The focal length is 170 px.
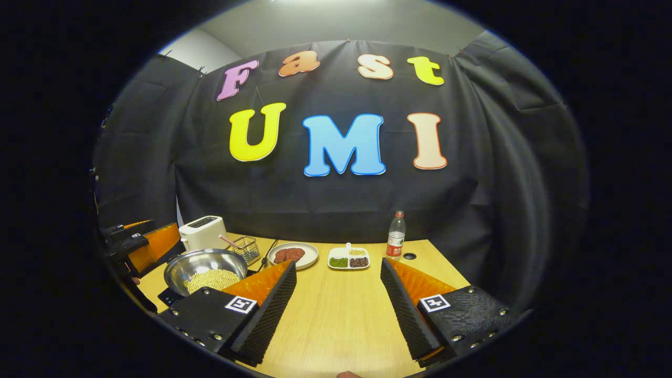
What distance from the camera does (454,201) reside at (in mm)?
667

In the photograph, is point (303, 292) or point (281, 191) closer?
point (303, 292)

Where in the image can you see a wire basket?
(245, 247)

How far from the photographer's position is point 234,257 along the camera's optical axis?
426 mm

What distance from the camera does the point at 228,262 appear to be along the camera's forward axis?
42.0 cm

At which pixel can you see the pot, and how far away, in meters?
(205, 266), 0.381 meters

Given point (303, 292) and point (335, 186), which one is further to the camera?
point (335, 186)

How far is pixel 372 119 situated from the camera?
2.230 ft

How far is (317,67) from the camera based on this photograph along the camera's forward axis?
66.9cm

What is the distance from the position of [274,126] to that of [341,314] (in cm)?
87.4

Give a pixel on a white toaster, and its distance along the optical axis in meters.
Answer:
[202,231], 0.486 meters

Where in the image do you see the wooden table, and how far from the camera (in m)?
(341, 310), 0.344 m

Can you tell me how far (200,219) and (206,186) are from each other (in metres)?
0.29

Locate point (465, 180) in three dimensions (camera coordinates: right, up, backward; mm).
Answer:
(628, 68, -646)

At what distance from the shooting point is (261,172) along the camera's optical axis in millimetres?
742

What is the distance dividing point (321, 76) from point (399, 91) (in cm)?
41.1

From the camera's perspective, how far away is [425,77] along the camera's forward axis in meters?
0.62

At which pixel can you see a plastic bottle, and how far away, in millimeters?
(396, 236), 552 millimeters

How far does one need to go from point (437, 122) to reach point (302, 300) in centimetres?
97.6

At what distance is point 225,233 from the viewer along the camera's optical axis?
62.8cm

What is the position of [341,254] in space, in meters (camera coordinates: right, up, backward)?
(0.017, -0.279, -0.635)
